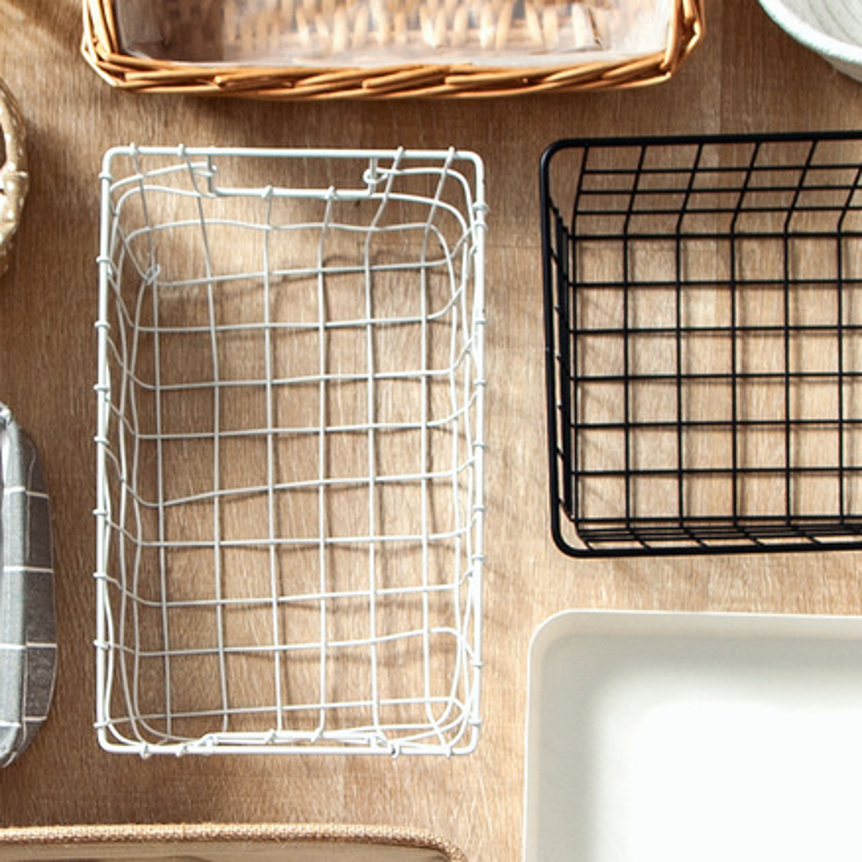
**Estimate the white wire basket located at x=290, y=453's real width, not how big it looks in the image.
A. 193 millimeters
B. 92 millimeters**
A. 193 millimeters

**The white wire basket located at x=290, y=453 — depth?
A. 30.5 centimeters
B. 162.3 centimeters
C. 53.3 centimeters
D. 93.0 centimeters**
D. 93.0 centimeters

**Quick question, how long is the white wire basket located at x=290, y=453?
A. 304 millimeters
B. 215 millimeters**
A. 304 millimeters

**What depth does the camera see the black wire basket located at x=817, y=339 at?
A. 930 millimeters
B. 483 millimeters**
A. 930 millimeters

